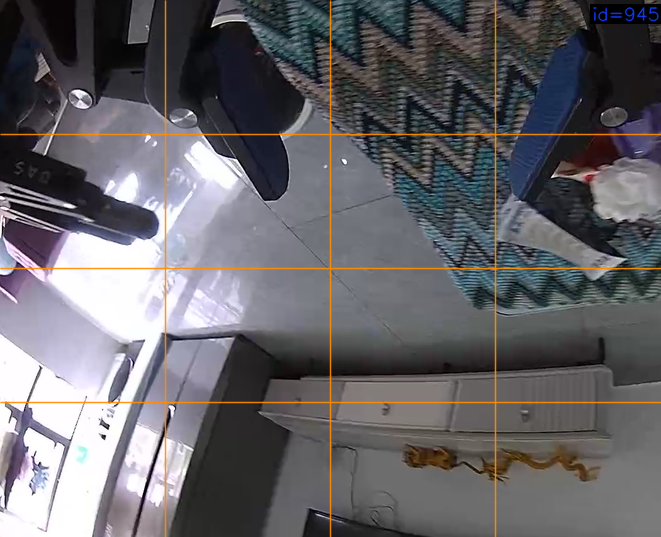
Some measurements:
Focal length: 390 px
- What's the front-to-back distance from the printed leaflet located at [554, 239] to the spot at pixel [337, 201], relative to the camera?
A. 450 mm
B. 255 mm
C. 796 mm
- C.
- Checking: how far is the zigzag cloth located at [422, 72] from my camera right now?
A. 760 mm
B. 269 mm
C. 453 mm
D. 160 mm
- B.
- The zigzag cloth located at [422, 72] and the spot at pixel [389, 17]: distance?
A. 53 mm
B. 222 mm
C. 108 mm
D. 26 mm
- A.
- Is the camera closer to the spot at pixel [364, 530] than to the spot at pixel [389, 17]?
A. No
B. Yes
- A.
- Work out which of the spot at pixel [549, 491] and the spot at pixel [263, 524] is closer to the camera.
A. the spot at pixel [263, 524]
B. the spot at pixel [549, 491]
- B.
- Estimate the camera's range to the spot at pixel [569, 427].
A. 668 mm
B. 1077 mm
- B.
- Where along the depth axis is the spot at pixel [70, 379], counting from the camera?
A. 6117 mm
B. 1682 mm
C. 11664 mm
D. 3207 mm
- D.
